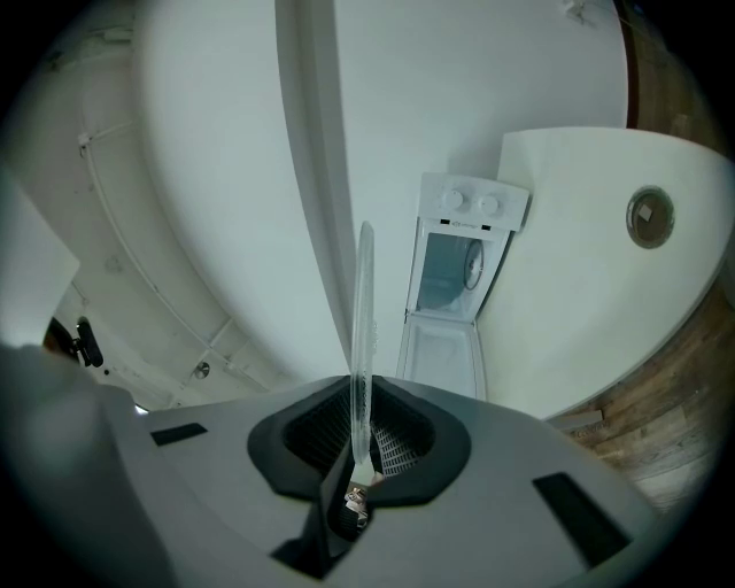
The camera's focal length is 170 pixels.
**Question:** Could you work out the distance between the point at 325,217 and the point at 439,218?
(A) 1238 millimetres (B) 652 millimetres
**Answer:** (B) 652 millimetres

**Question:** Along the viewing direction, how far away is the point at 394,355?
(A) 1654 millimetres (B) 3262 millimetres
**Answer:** (A) 1654 millimetres

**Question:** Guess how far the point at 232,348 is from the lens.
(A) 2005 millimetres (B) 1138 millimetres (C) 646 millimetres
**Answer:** (A) 2005 millimetres

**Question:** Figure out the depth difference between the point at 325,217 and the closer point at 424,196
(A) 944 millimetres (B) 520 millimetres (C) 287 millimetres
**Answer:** (B) 520 millimetres

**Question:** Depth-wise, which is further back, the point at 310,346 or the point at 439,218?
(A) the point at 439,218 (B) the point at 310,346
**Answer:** (B) the point at 310,346

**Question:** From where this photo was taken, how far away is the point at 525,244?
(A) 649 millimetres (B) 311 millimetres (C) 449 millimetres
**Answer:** (B) 311 millimetres

